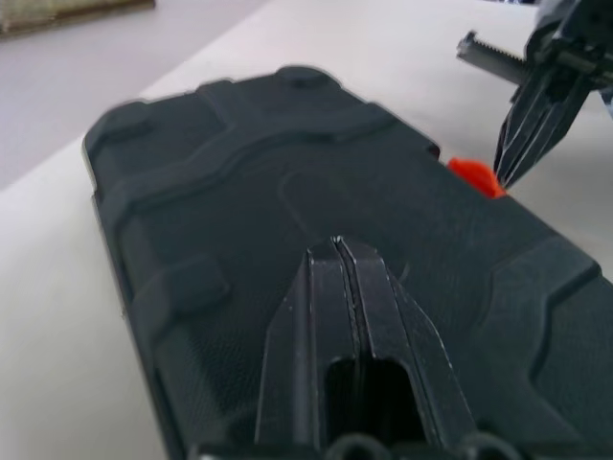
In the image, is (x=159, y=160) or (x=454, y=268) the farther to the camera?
(x=159, y=160)

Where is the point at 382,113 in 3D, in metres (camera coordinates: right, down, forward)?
(0.039, -0.059, 0.189)

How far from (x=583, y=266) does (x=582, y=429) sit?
0.196 feet

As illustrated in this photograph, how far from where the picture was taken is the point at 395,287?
0.069m

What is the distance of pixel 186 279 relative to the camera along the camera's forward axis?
0.385 feet

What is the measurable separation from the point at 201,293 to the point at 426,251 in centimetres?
7.4

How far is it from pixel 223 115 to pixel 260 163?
4.2 centimetres

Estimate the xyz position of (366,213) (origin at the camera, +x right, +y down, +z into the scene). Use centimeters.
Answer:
(2.3, -0.7, 13.9)

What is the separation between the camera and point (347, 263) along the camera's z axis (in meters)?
0.074

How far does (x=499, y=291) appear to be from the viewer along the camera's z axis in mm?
117

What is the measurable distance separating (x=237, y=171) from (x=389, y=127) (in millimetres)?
77

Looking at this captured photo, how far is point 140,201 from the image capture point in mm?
143

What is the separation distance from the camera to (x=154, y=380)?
0.108 meters

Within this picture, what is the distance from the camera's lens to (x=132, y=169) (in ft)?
0.514

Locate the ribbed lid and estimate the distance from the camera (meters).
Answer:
(219, 193), 0.146 meters

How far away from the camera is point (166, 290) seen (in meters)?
0.115

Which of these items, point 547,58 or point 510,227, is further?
point 547,58

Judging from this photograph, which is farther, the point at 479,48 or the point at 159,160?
the point at 479,48
